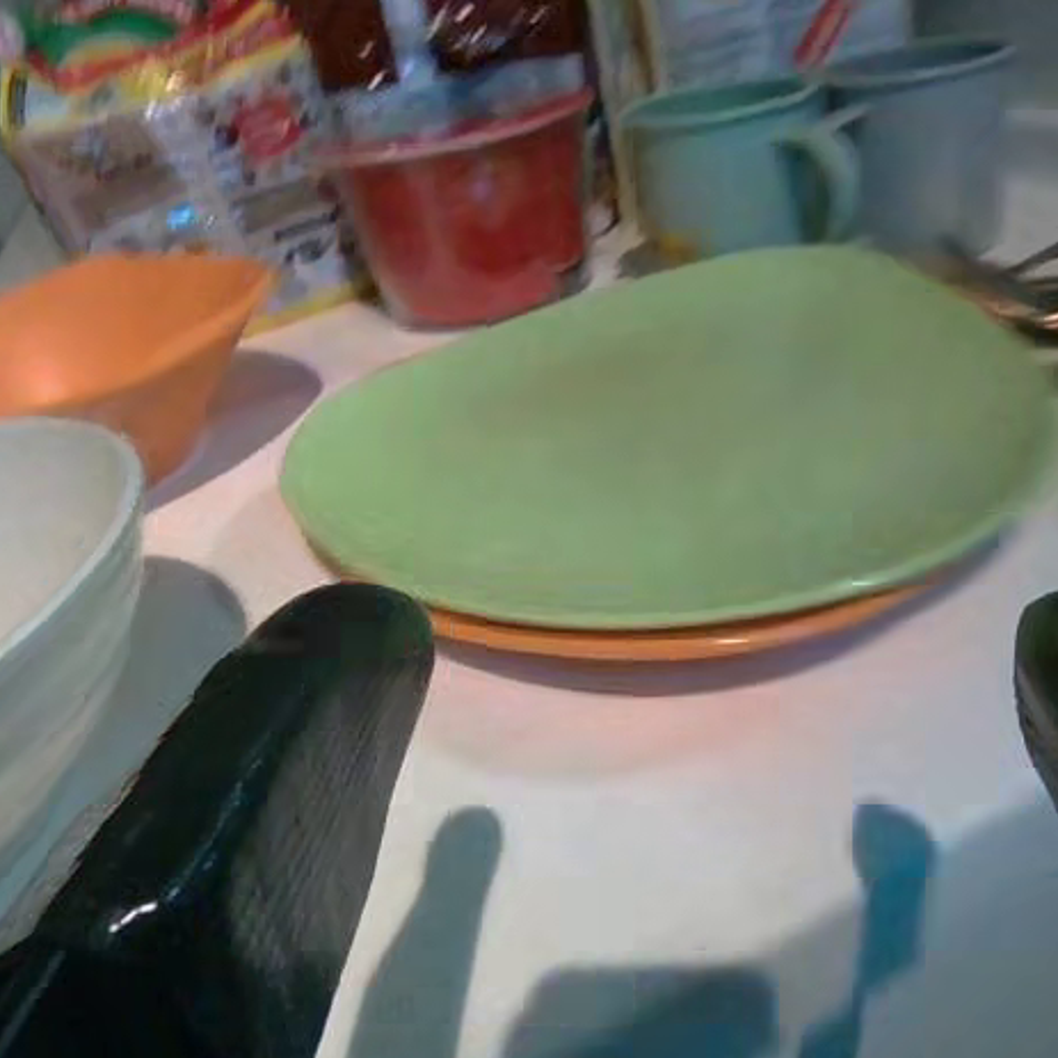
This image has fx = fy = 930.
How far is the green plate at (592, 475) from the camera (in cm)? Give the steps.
True size: about 20.3 cm
Edge pixels: (315, 545), (1035, 365)
Size in pixels = sqrt((1035 - 315)^2 + (545 - 365)^2) = 742 px
Depth = focal length * true size / size in pixels = 930 * 20.3 / 742 = 25.4 cm
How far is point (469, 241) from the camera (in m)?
0.41
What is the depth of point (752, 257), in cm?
37.3
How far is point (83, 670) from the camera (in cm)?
17.0
